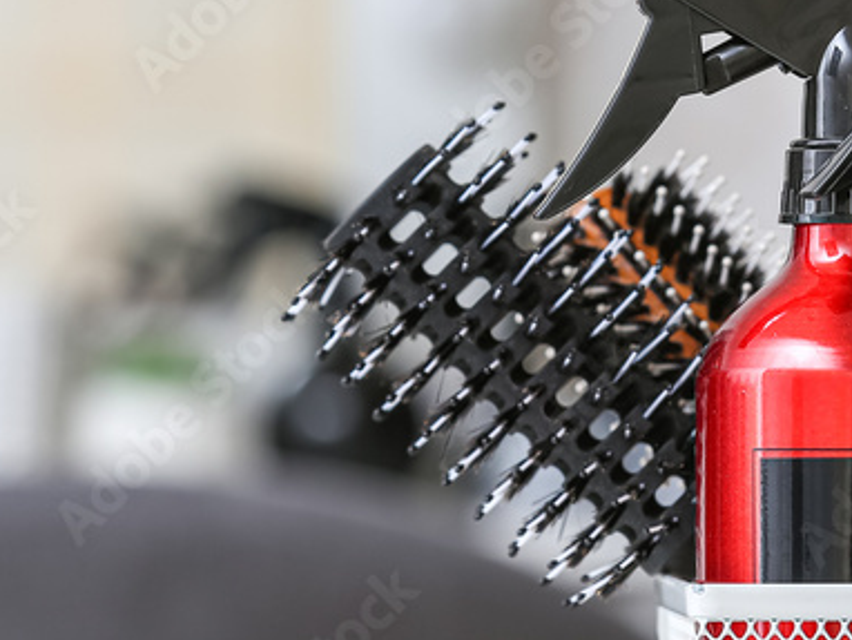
Estimate how far from the lens the red spray bottle @ x=828, y=482 is.
A: 631 millimeters B: 980 millimeters C: 1520 millimeters D: 2359 millimeters
A

Estimate how far from the lens the round hair brush @ x=547, y=337 is.
A: 1431 millimeters B: 659 millimeters
B

Estimate how far from the lens the point at x=752, y=536 is.
A: 636 millimeters B: 111 millimeters C: 356 millimeters D: 199 millimeters
A

Estimate how far from the lens the point at x=819, y=380 is.
A: 1126 millimeters B: 625 millimeters C: 192 millimeters D: 347 millimeters
B

Estimate how far from the lens the point at x=630, y=328 is.
A: 479 millimeters B: 674 millimeters C: 948 millimeters D: 1333 millimeters
B

Estimate how far from the lens the point at x=730, y=531 is.
A: 641 millimeters B: 428 millimeters
A

Estimate the distance that separates the round hair brush @ x=547, y=337 and the point at x=730, y=531.
A: 33 millimeters B: 59 millimeters C: 19 millimeters D: 11 millimeters
B

What is the direct line distance between the red spray bottle @ x=828, y=482 and the point at x=630, y=328?
A: 66 millimeters B: 46 millimeters
A

